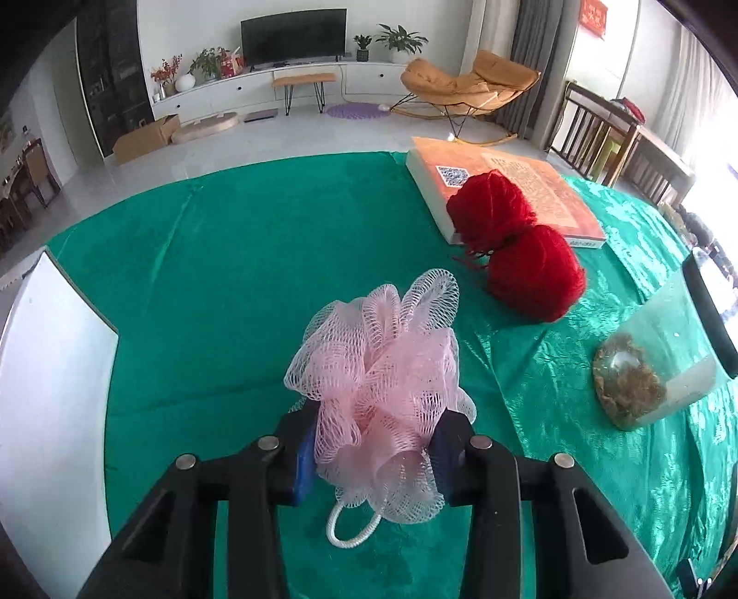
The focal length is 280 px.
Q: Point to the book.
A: (530, 184)
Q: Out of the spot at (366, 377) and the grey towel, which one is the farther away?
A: I don't see the grey towel anywhere in the frame.
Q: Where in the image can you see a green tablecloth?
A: (230, 257)
